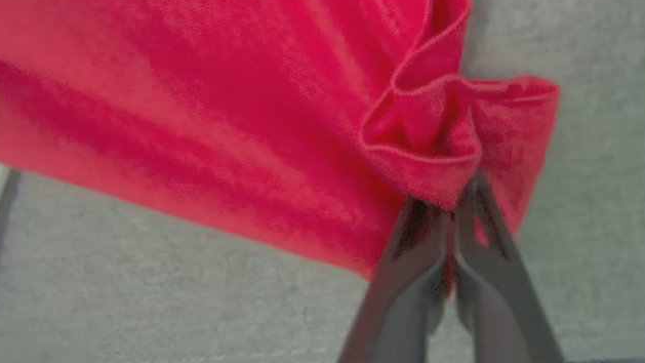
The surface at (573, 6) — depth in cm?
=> 8.8
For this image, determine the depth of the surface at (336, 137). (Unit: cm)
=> 11.4
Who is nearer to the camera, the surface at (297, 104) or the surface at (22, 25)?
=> surface at (297, 104)
